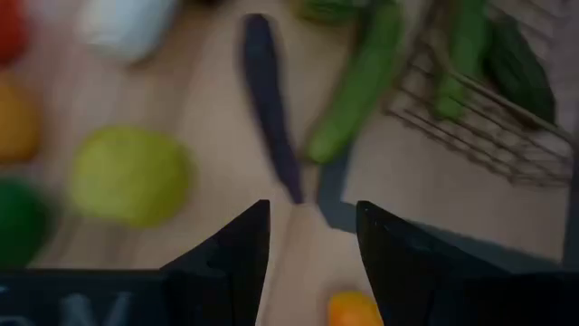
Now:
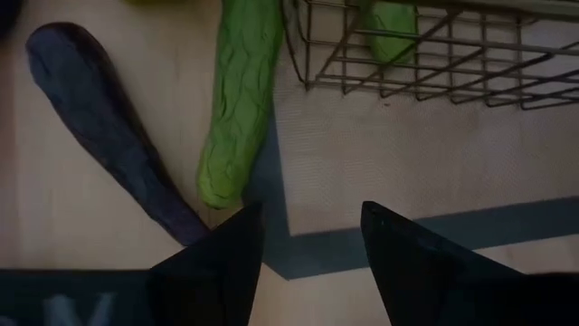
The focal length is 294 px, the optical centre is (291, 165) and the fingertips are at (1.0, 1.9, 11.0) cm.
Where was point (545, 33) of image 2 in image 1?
[549, 140]
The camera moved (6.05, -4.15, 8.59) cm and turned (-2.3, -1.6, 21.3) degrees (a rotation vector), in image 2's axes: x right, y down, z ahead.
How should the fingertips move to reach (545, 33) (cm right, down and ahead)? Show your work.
Same point in image 1: (549, 140)
Lens distortion: small
Corrected for the turn = (549, 140) rotated by (2.3, 1.6, -21.3) degrees = (537, 31)
Parallax in x = 537 - 545 = -8 px, too small to triangulate
Estimated depth ~ 21.7 cm
Right of the camera ~ 19.0 cm
Down from the camera ~ -9.9 cm
Offset = (right, down, depth) - fingertips = (19.0, -9.9, 21.7) - (1.0, 1.9, 11.0) = (18.0, -11.8, 10.7) cm
Is that point where the fingertips would close? no
